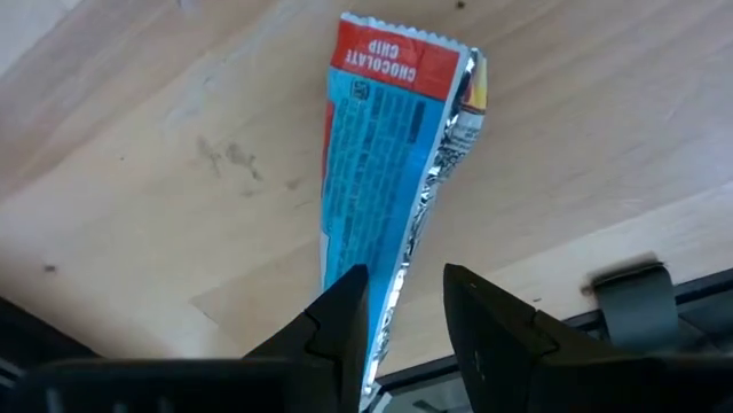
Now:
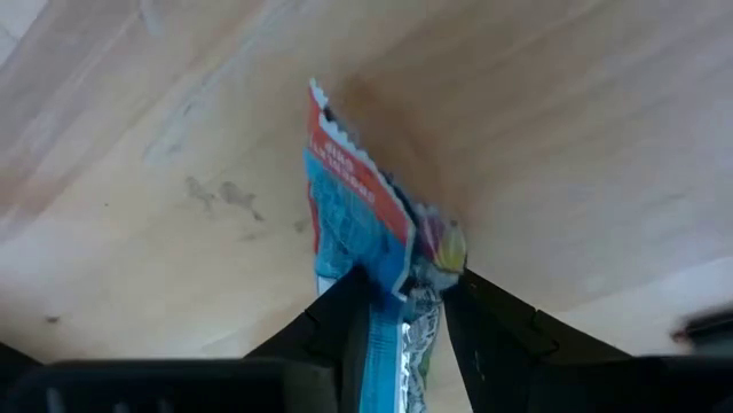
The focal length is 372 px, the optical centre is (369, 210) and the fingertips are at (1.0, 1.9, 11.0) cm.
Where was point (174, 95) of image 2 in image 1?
[196, 68]
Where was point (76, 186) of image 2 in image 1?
[93, 144]
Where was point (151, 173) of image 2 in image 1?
[167, 134]
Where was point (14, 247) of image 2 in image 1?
[22, 199]
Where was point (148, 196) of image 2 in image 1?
[160, 154]
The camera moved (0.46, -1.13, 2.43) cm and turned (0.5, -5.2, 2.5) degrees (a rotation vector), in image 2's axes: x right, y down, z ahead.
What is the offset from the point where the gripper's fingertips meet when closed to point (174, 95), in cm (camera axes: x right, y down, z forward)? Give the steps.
In image 1: (196, 68)
Lens distortion: small
Without the rotation = (196, 68) rotated by (-0.5, 5.2, -2.5) degrees = (230, 84)
Parallax in x = 230 − 174 = 56 px
Pixels from centre = 230 − 369 = -139 px
Depth = (focal length × move right − pixels from centre × move ahead) ÷ parallax = (372 × 0.46 − (-139) × 2.43) ÷ 56 = (171.12 − (-337.77)) ÷ 56 = 508.89 ÷ 56 = 9.1 cm
Right of the camera = (x − centre x) × depth ÷ focal length = (174 − 369) × 9.1 ÷ 372 = -4.8 cm
Down from the camera = (y − centre y) × depth ÷ focal length = (95 − 210) × 9.1 ÷ 372 = -2.8 cm
From the fingertips = (right, down, depth) − fingertips = (-4.8, -2.8, 9.1) − (1.0, 1.9, 11.0) = (-5.8, -4.7, -1.9) cm
Is that point where the fingertips would close? no
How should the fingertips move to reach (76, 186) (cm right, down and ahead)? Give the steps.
In image 1: (93, 144)
Lens distortion: small
Without the rotation = (93, 144) rotated by (-0.5, 5.2, -2.5) degrees = (140, 162)
Parallax in x = 140 − 76 = 64 px
Pixels from centre = 140 − 369 = -229 px
Depth = (focal length × move right − pixels from centre × move ahead) ÷ parallax = (372 × 0.46 − (-229) × 2.43) ÷ 64 = (171.12 − (-556.47)) ÷ 64 = 727.59 ÷ 64 = 11.4 cm
Right of the camera = (x − centre x) × depth ÷ focal length = (76 − 369) × 11.4 ÷ 372 = -9.0 cm
Down from the camera = (y − centre y) × depth ÷ focal length = (186 − 210) × 11.4 ÷ 372 = -0.7 cm
From the fingertips = (right, down, depth) − fingertips = (-9.0, -0.7, 11.4) − (1.0, 1.9, 11.0) = (-10.0, -2.6, 0.4) cm
Is that point where the fingertips would close? no
